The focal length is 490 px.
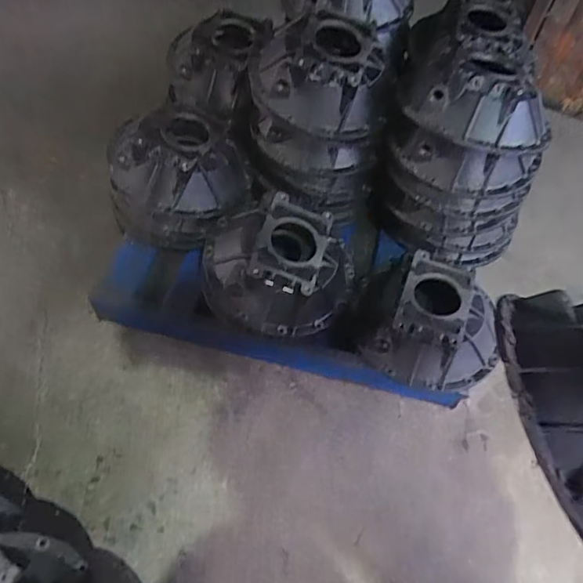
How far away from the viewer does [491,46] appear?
4.545ft

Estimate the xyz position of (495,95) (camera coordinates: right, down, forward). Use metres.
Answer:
(0.450, -0.431, 1.080)

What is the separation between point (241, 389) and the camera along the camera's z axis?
4.183ft

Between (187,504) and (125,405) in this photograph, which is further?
(125,405)

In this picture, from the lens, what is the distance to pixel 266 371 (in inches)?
51.46

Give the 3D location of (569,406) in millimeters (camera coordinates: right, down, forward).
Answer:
(336, 139, 592)

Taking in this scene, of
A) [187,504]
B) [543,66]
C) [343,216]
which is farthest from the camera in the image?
[543,66]

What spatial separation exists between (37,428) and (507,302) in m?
1.055

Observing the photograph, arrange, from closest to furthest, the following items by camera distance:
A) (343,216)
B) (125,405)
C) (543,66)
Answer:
(125,405), (343,216), (543,66)

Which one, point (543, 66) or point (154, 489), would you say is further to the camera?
point (543, 66)

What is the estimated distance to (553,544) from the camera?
42.63 inches

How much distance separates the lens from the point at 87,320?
4.299 ft

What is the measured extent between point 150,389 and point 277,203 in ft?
1.895

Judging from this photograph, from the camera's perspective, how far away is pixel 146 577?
3.294 feet

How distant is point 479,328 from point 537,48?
183.8 centimetres

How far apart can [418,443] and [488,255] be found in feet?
1.947

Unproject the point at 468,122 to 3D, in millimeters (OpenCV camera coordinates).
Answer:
(404, -386, 1120)

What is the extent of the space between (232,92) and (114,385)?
33.90 inches

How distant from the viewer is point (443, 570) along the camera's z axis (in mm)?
1061

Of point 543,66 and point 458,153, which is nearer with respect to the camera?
point 458,153

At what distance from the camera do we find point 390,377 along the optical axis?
120.0 cm

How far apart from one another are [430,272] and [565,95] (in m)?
1.390

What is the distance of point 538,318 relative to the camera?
2.253 feet
